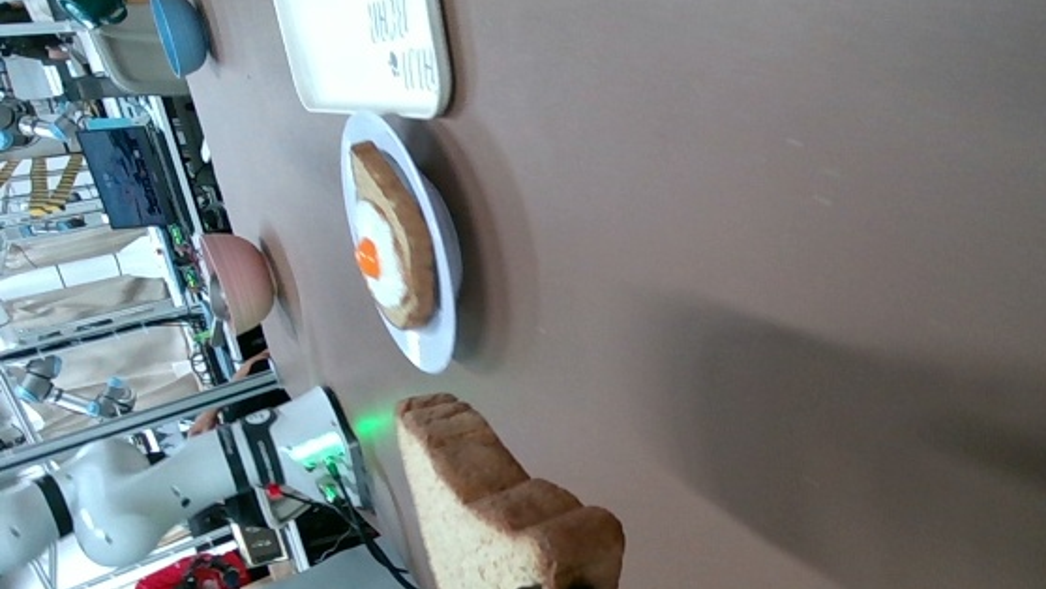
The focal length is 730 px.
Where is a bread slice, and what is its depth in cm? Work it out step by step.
Position in the image: (377, 182)
Opposite edges: (382, 155), (414, 327)
Span in pixels = sqrt((414 - 382)^2 + (327 - 155)^2) = 175 px
Real span ≈ 13.9 cm
Distance = focal length * real span / span in pixels = 730 * 13.9 / 175 = 58.0 cm
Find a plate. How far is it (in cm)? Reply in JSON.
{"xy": [426, 346], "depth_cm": 63.2}
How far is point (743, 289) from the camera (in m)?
0.325
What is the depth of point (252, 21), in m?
0.902
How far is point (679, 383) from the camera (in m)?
0.387
